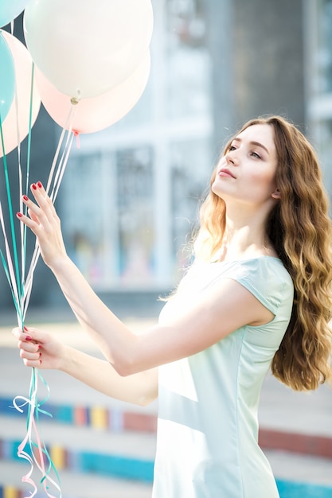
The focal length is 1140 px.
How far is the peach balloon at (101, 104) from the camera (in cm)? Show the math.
Edges: (38, 91), (150, 71)
Actual size ≈ 24.9 cm
Size in pixels = √((150 − 38)² + (91 − 71)²) = 114 px
Distance = focal length × actual size / size in pixels = 1140 × 24.9 / 114 = 249.0 cm
